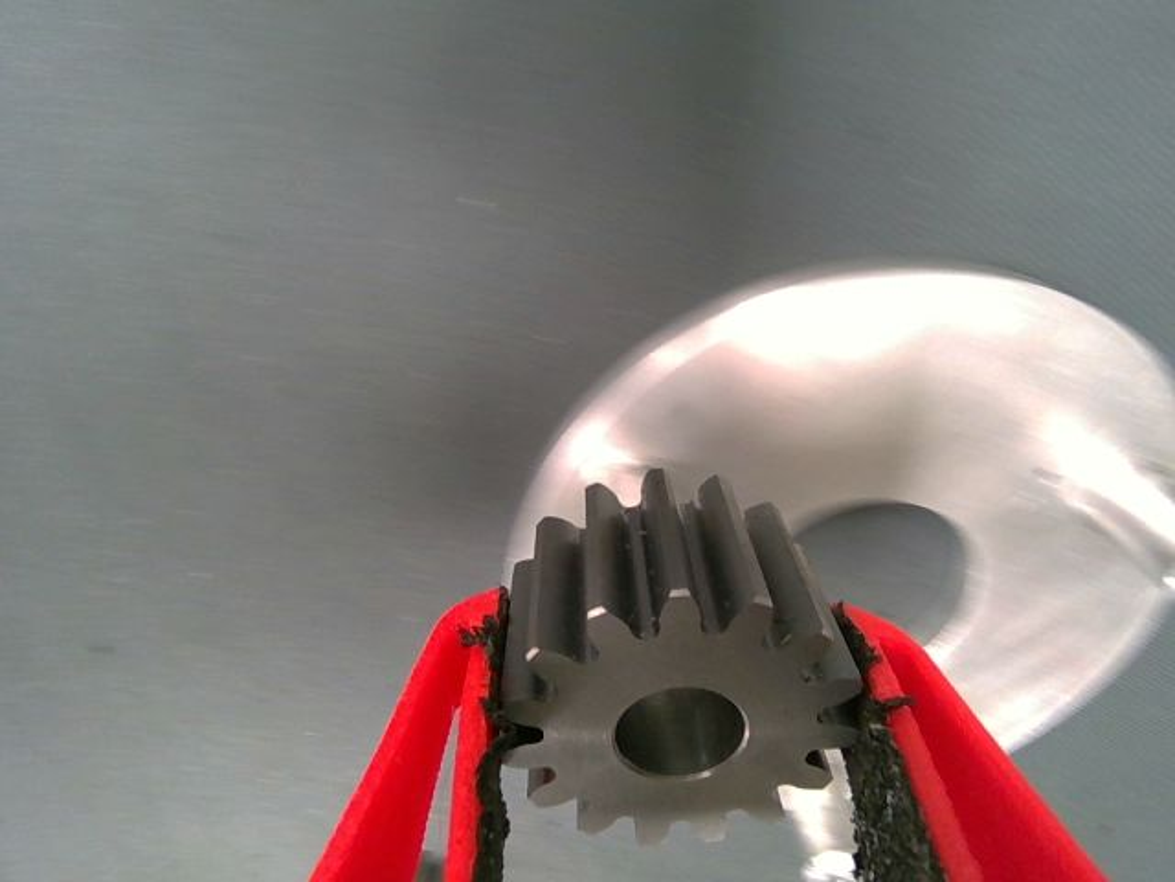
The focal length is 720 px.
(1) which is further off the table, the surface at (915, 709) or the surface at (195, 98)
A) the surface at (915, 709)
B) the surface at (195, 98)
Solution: A
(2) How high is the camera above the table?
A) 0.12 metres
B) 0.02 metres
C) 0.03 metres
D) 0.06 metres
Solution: A
